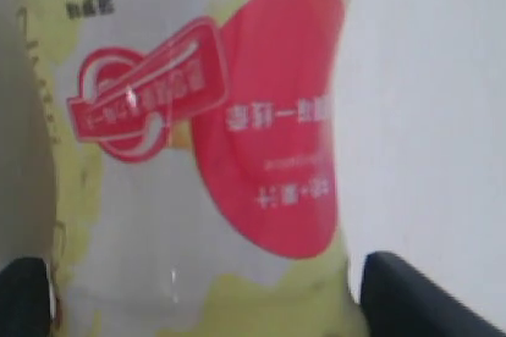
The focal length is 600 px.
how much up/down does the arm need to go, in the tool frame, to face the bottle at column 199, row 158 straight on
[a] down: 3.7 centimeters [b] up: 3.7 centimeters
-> [b]
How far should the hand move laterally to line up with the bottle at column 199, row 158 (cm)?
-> Left: 0.1 centimeters
